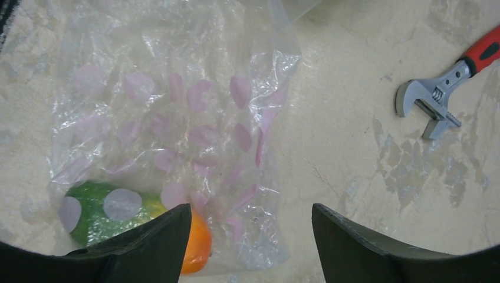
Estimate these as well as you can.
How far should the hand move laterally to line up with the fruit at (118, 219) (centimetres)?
left: 9.6 cm

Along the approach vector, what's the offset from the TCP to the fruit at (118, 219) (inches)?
about 0.7 in

